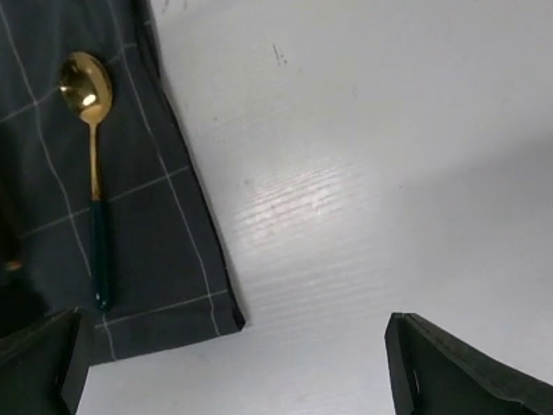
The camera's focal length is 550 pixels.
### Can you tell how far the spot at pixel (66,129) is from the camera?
around 39.9 cm

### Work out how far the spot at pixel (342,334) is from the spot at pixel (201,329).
around 9.9 cm

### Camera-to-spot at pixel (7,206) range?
around 42.5 cm

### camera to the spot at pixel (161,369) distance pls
around 40.4 cm

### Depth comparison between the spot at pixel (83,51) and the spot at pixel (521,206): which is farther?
the spot at pixel (83,51)

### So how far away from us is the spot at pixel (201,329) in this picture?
around 38.1 cm

